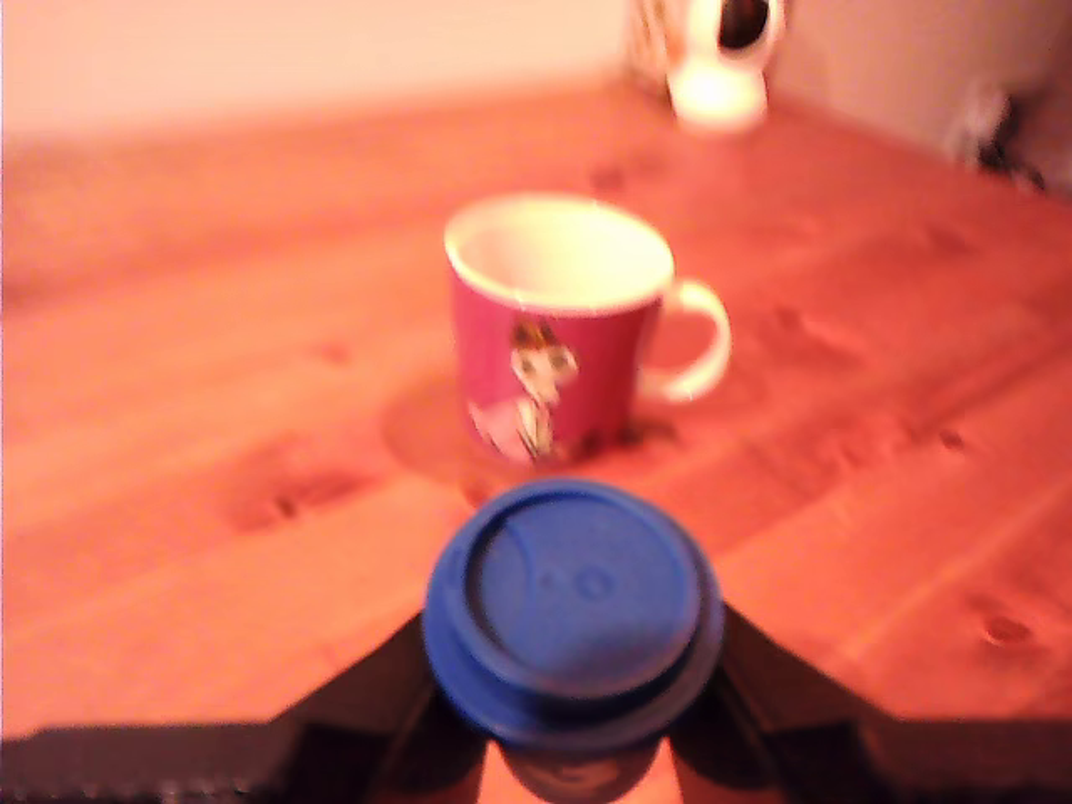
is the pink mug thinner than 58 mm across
no

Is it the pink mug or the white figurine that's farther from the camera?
the white figurine

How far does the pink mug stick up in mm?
80 mm

